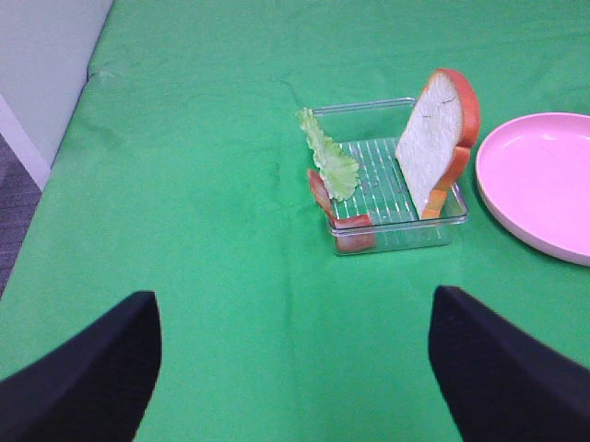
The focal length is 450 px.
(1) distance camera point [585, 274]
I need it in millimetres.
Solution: 436
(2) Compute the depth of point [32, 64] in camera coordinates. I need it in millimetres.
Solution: 564
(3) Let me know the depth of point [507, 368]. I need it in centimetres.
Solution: 8.3
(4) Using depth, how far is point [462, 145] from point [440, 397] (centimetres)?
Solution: 21.7
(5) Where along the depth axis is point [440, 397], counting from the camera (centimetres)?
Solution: 37.2
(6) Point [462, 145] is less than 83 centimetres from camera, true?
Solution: Yes
